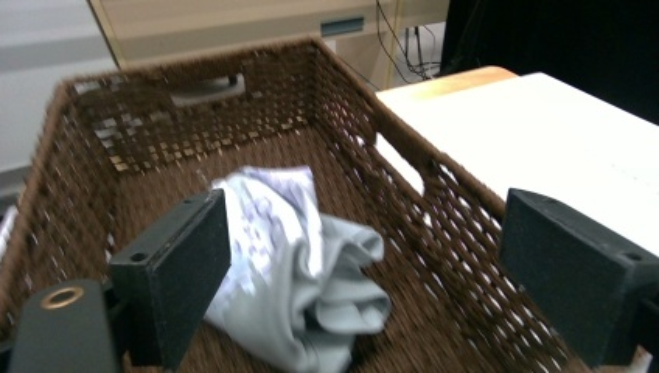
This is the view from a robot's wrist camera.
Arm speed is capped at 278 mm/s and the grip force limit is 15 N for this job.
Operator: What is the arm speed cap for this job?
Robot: The arm speed is capped at 278 mm/s.
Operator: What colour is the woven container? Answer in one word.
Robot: Brown
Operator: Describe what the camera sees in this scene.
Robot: A woven basket with handle openings holds a crumpled, pale cloth with a faint pattern, and black gripper fingers reach in from both sides. A white surface lies to the right of the basket. Cabinets or drawers and some dark cables are visible in the background.
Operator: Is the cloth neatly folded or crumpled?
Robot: Crumpled
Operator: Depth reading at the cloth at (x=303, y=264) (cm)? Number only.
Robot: 19.3
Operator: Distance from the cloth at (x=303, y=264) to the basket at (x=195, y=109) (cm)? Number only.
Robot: 26.2
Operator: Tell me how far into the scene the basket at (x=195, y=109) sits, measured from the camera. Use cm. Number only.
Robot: 37.6
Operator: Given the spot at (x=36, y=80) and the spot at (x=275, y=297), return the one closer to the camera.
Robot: spot at (x=275, y=297)
